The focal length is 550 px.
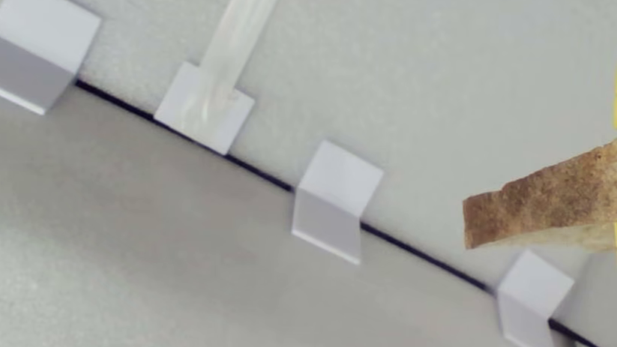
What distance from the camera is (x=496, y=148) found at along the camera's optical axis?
58.0 centimetres

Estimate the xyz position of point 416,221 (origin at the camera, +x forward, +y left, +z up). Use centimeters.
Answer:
(57.1, -11.0, -4.9)

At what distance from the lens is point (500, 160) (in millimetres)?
584

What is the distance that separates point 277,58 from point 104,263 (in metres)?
0.23

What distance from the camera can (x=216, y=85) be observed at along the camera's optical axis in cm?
48.1

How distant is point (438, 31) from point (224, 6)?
8.23 inches

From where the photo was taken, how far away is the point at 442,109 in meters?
0.55

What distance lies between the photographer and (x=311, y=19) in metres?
0.50

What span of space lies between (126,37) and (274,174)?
172 mm

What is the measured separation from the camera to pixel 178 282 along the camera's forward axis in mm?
410

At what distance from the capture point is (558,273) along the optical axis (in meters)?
0.62

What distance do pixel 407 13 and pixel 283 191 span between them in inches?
8.05

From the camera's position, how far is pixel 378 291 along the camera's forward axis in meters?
0.51

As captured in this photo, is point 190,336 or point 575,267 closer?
point 190,336

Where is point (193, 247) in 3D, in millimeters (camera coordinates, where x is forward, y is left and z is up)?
(430, 88, -57)

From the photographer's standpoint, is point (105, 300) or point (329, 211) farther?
point (329, 211)
